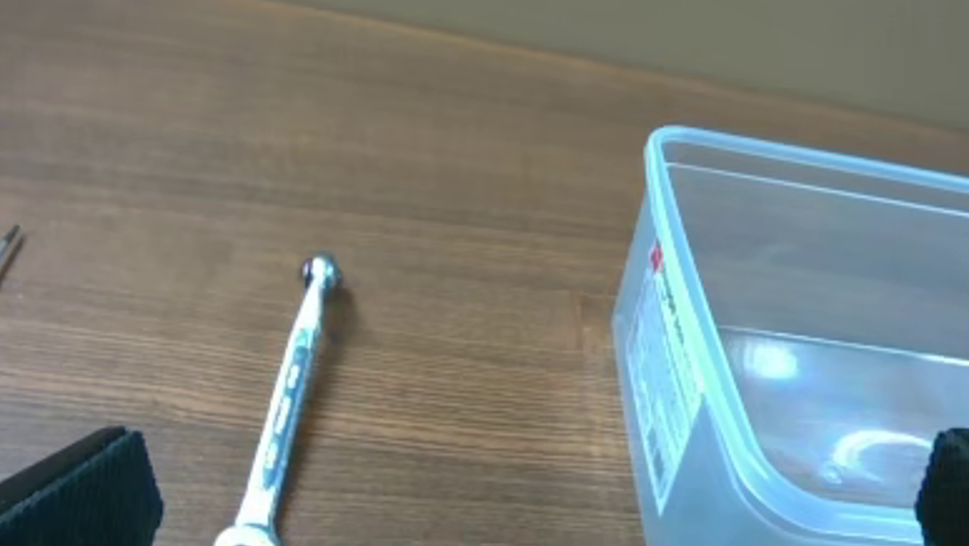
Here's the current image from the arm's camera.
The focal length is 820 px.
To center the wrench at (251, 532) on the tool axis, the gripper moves 89 millimetres left and 133 millimetres down.
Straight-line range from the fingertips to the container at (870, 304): 325 millimetres.
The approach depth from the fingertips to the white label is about 145 millimetres.
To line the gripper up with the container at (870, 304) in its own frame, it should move 152 millimetres right and 148 millimetres down.
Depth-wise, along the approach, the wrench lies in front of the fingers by 103 millimetres.
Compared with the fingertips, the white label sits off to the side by 39 millimetres right.
